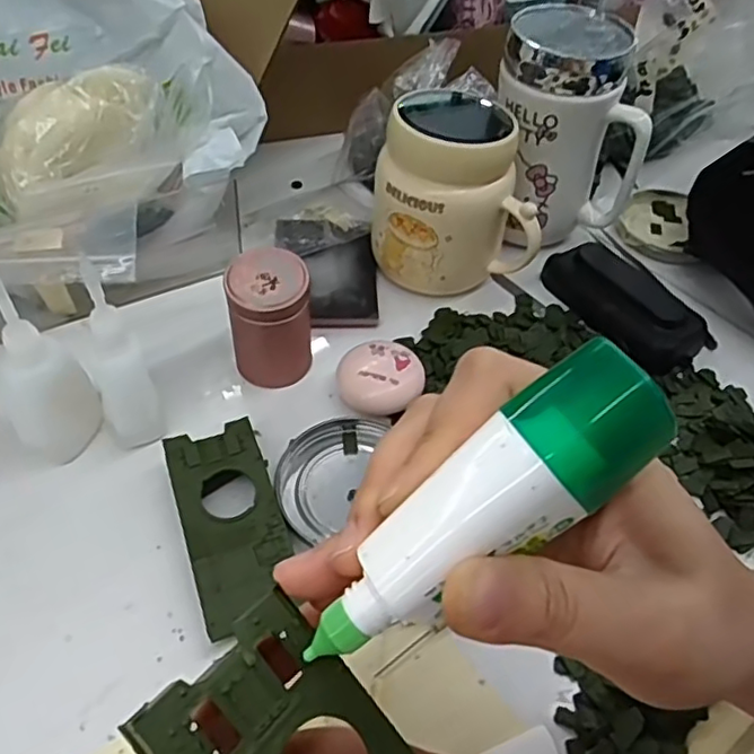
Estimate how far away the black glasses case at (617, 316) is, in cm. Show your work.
Endpoints: (552, 255), (691, 363)
Real size ≈ 11.4 cm
Size in the image = √((691 - 552)² + (363 - 255)²) = 176 px
Focal length ≈ 690 px
Depth = focal length × real size / size in the image = 690 × 11.4 / 176 = 44.7 cm
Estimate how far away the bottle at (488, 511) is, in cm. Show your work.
Endpoints: (309, 662), (634, 363)
Real size ≈ 10.0 cm
Size in the image = √((634 - 309)² + (662 - 363)²) = 442 px
Depth = focal length × real size / size in the image = 690 × 10.0 / 442 = 15.6 cm
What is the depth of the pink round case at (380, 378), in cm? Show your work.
Endpoints: (335, 378), (425, 378)
Real size ≈ 5.1 cm
Size in the image = 425 - 335 = 90 px
Depth = focal length × real size / size in the image = 690 × 5.1 / 90 = 39.1 cm
